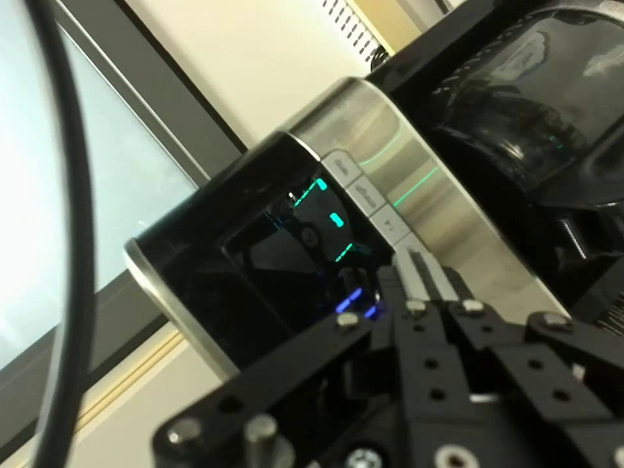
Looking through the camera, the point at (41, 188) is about 615 millimeters away.
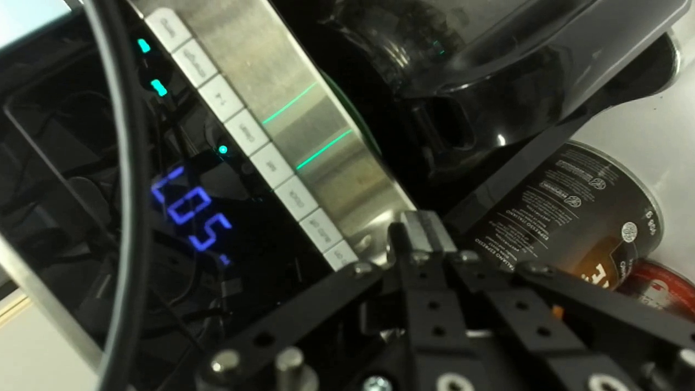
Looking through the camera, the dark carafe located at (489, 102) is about 149 millimeters away.
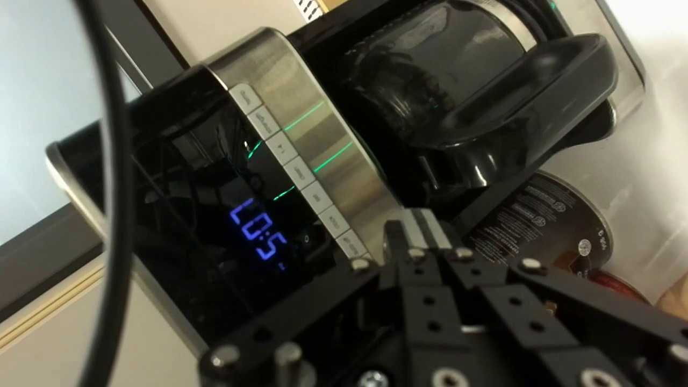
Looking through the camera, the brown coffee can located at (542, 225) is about 396 millimeters away.
